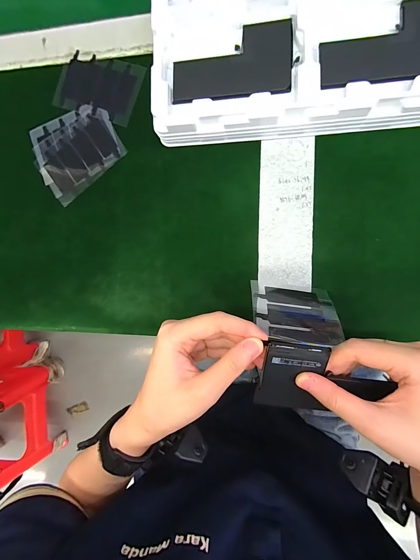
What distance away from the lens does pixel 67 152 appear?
0.958ft

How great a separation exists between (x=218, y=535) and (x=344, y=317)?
217 millimetres

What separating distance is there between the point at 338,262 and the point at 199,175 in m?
0.160

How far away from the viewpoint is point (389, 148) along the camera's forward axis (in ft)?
0.800

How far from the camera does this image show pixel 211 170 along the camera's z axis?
27.0cm

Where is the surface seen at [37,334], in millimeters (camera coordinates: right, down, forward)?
(-690, 218, 1064)

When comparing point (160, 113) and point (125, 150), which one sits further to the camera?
point (125, 150)

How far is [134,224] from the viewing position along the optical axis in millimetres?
284

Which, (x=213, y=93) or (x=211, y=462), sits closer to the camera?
(x=213, y=93)

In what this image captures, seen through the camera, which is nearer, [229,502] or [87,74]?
[229,502]

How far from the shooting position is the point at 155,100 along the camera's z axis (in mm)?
244

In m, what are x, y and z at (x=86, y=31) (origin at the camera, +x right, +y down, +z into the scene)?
(-0.133, -0.267, 0.286)

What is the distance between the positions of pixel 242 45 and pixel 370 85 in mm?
117

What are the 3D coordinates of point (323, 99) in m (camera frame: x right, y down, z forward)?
(0.096, -0.152, 0.224)

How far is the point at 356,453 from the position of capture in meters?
0.237

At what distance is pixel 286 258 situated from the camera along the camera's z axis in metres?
0.256

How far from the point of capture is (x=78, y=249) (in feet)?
0.969

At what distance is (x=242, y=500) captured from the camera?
25.5cm

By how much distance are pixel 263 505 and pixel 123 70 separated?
0.460 meters

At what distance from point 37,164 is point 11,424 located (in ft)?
4.823

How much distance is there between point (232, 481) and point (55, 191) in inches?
14.27
